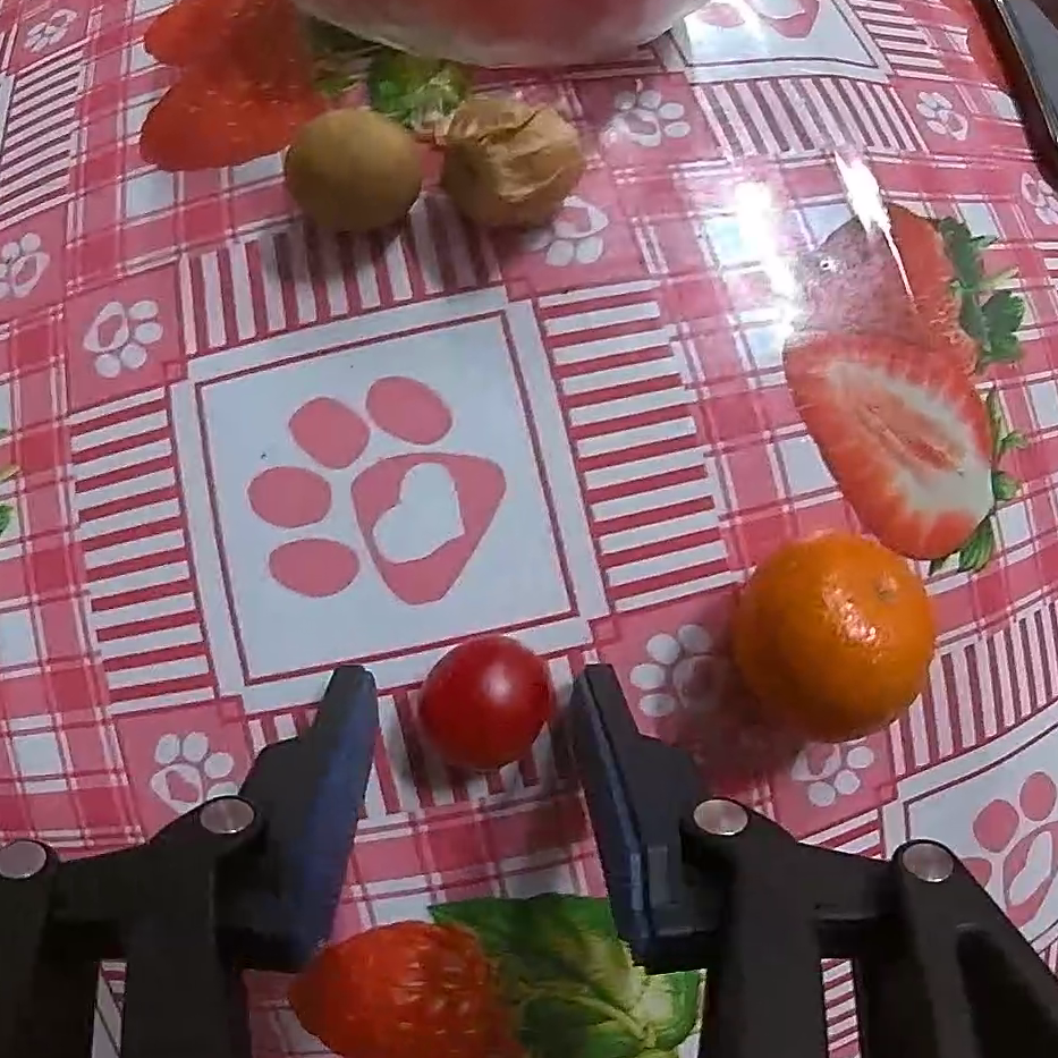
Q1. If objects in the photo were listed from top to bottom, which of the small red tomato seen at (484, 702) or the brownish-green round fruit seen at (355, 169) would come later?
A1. the small red tomato

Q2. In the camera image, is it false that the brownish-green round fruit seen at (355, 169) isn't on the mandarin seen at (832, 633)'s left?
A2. yes

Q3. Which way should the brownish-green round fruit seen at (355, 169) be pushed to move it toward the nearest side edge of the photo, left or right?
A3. left

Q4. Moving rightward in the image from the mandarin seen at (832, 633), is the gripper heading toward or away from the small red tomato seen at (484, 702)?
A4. away from

